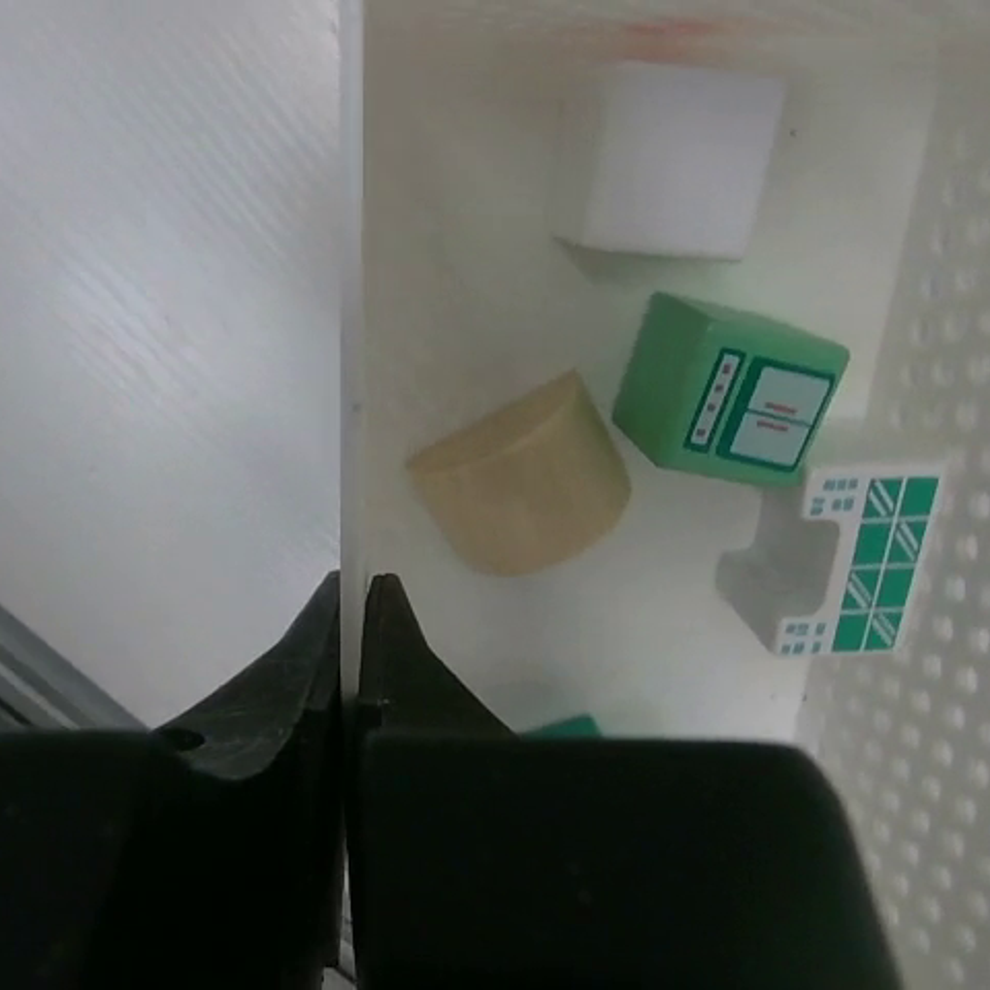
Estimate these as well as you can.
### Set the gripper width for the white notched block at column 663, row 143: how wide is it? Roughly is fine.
0.04 m

